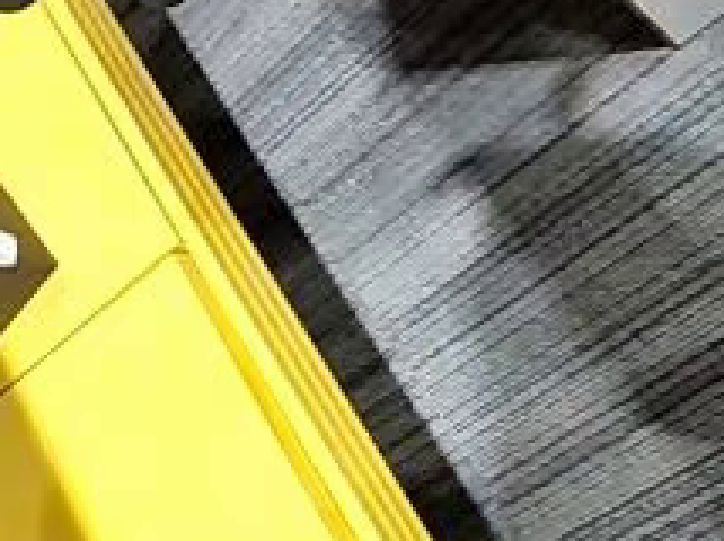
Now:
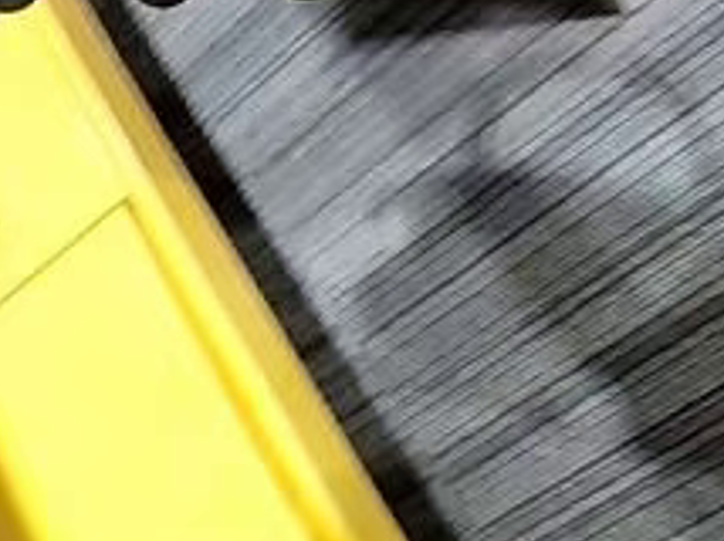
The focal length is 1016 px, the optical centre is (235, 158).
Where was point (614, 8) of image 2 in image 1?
[664, 40]
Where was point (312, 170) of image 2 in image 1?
[365, 197]
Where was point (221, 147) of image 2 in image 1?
[274, 174]
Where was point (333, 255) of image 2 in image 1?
[386, 281]
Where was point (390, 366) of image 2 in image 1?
[444, 391]
